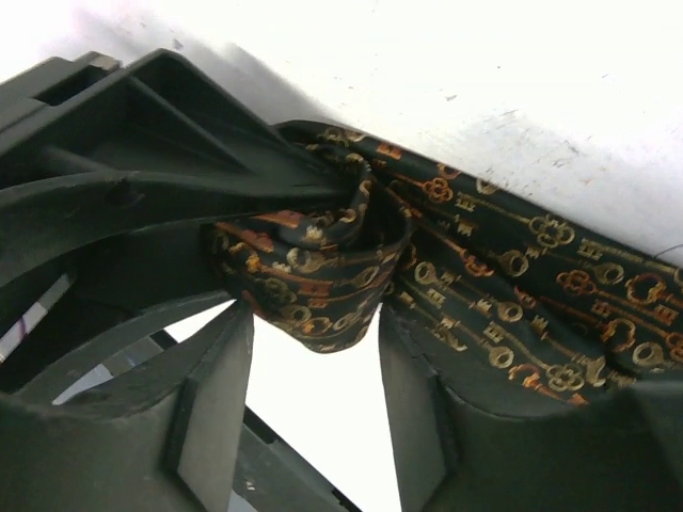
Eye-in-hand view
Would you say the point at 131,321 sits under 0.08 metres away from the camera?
No.
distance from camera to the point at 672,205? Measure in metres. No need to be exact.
It's roughly 0.12 metres from the lens.
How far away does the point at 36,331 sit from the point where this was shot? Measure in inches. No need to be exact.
Somewhere near 5 inches.
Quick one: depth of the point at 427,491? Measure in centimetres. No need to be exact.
The camera is 8 centimetres from the point at 427,491.
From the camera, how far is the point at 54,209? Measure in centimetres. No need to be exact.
Around 10 centimetres.
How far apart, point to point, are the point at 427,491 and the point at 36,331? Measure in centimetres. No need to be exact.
About 12 centimetres.
